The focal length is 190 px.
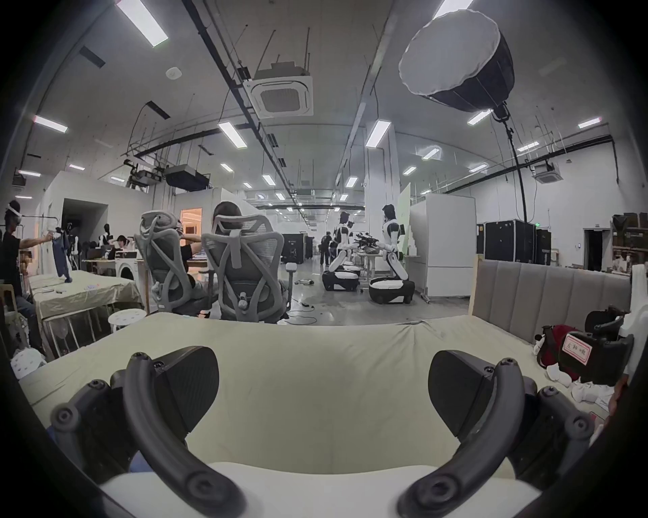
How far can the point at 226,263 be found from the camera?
1.047m

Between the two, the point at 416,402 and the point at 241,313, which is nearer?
the point at 416,402

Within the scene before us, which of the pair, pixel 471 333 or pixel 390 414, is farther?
pixel 471 333

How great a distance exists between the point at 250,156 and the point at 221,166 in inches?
54.93

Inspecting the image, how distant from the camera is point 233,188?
6928 mm

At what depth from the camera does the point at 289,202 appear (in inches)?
304.68

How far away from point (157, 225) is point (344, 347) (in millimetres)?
1374

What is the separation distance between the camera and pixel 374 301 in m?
2.918

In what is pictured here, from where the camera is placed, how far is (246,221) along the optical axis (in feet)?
3.230

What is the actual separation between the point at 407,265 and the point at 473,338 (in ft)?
10.087

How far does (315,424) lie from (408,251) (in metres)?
3.393

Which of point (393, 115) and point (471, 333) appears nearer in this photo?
point (471, 333)

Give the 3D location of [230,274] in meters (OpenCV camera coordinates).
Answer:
(-0.585, 0.094, 1.102)

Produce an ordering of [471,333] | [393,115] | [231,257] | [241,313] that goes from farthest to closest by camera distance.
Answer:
[393,115]
[241,313]
[231,257]
[471,333]

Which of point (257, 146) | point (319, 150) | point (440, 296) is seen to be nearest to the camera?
point (440, 296)

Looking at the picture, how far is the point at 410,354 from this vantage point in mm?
629

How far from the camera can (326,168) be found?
7.418 meters

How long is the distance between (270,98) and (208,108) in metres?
2.482

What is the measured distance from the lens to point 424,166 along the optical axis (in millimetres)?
6229

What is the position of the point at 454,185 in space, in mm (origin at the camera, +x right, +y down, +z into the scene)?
(5552, -3177, 6577)

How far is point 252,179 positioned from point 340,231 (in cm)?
544.8

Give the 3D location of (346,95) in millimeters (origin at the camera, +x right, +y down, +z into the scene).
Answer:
(550, -4152, 3656)

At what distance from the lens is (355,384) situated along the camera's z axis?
48.8 centimetres
